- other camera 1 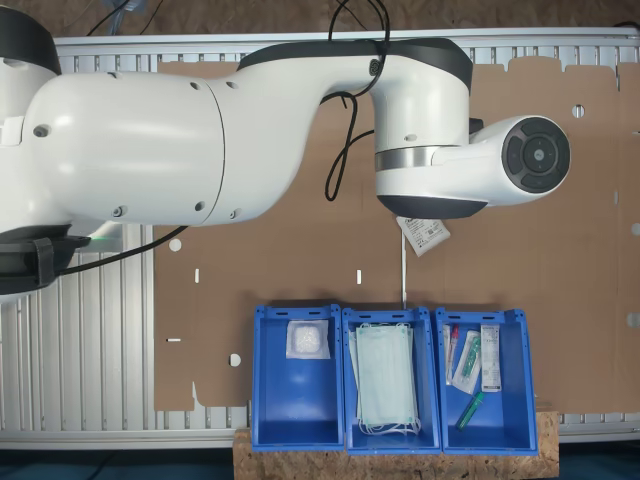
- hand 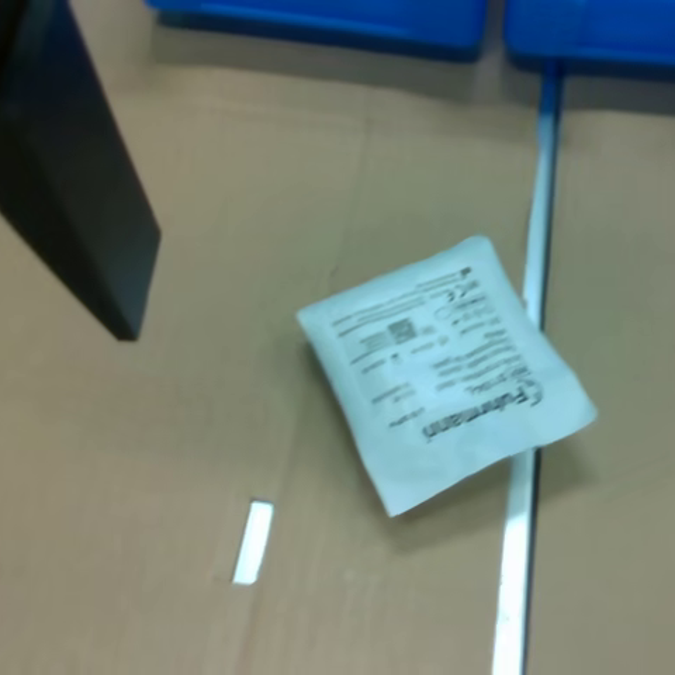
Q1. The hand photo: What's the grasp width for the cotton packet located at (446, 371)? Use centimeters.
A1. It's about 7cm across.

